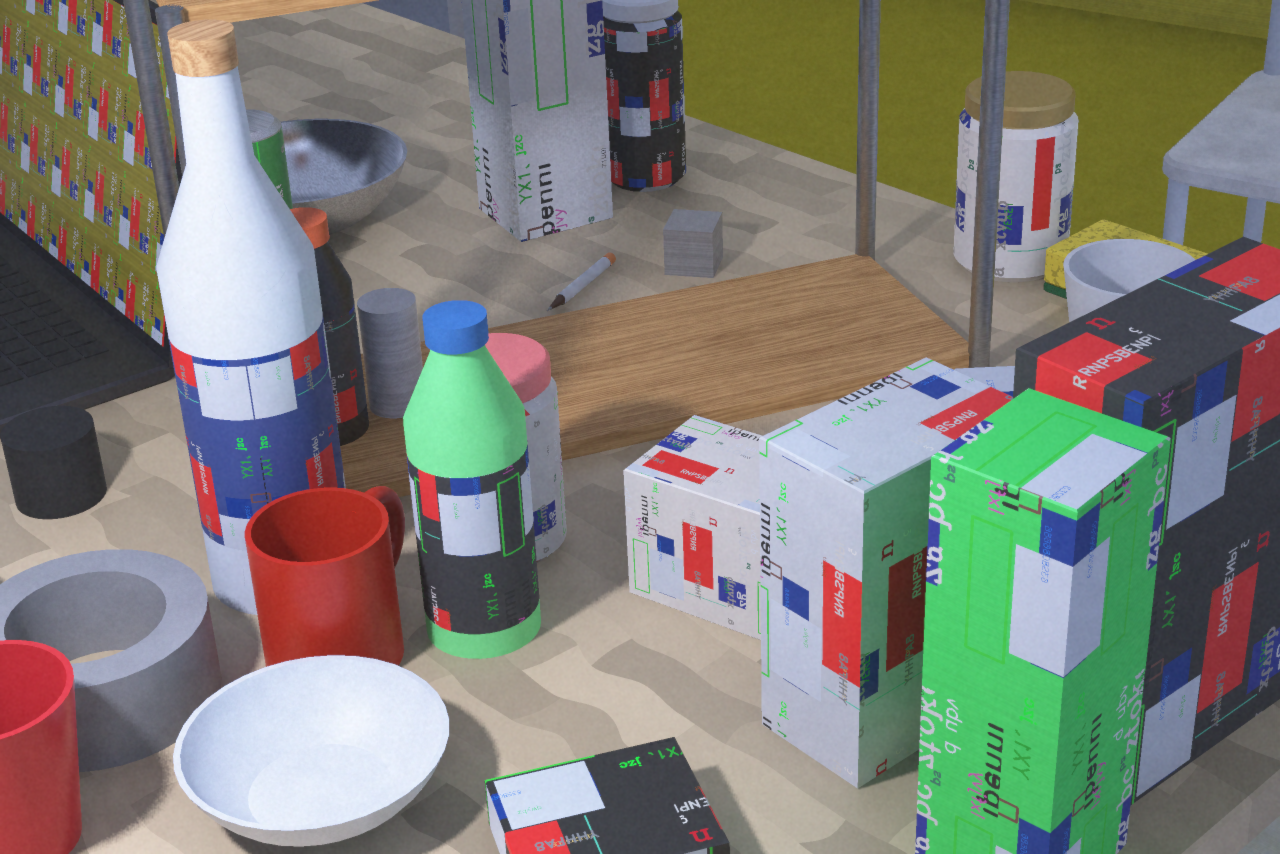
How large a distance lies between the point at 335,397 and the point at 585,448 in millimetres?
146

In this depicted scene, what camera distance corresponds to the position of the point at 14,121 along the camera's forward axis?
140.8 cm

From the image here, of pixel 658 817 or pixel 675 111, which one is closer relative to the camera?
pixel 658 817

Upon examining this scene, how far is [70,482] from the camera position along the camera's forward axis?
111.6 cm

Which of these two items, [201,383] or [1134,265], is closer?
[201,383]

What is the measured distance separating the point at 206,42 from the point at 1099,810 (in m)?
0.52

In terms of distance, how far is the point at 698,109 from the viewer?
420.4 cm

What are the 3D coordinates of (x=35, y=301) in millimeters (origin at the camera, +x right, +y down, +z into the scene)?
(-404, -84, 1337)

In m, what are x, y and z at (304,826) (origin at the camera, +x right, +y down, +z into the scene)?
(-0.141, 0.168, 0.841)

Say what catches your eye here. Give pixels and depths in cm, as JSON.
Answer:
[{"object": "cylinder", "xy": [390, 349], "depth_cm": 116.2}, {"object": "bottle", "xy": [240, 318], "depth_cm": 94.8}]

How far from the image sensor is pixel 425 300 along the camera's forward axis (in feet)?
4.41

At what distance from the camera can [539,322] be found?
128.6cm

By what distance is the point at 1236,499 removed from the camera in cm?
84.1

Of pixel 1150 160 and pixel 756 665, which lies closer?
pixel 756 665

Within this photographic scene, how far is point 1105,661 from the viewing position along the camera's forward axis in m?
0.78

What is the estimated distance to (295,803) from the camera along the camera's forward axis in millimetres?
899

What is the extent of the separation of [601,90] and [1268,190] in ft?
4.97

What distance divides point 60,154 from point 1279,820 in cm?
155.7
